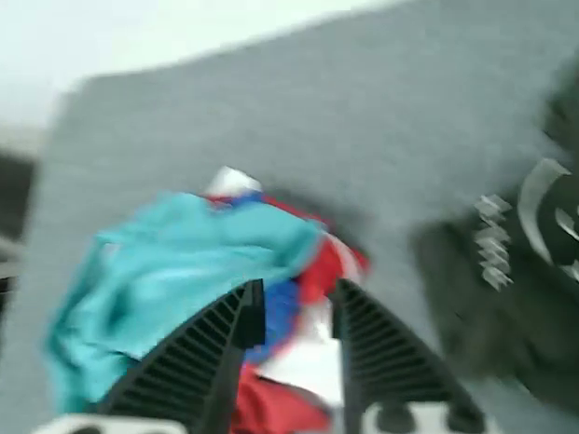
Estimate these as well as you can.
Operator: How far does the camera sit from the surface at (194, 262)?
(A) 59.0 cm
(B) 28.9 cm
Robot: (B) 28.9 cm
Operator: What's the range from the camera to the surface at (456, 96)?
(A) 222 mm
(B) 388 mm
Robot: (B) 388 mm
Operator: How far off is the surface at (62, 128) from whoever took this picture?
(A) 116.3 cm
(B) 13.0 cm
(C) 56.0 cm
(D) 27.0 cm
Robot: (C) 56.0 cm
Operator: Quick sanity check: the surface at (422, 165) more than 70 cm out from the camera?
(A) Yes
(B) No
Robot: (B) No
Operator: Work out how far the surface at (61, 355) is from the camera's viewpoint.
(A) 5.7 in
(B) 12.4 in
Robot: (B) 12.4 in
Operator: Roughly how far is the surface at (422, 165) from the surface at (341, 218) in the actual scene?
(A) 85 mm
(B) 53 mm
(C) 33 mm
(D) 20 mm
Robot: (A) 85 mm
